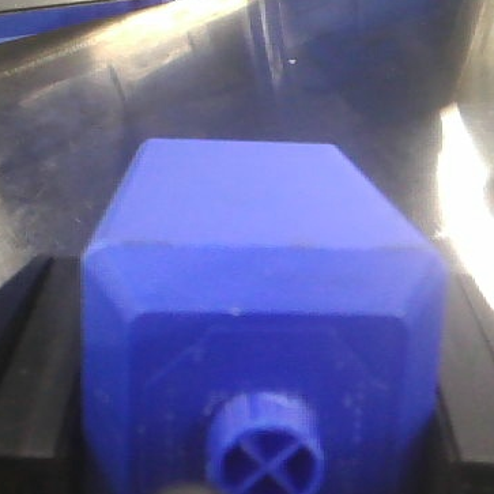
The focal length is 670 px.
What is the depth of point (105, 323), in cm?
7.5
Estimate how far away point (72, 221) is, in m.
0.403
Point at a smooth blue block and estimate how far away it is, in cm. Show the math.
Location: (264, 297)
Edge pixels: (83, 332), (440, 332)
Span in the image = 440 - 83 = 357 px
Physical span ~ 4.1 cm
Distance from the camera = focal length * physical span / span in the image = 670 * 4.1 / 357 = 7.7 cm
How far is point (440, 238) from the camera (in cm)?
39.6
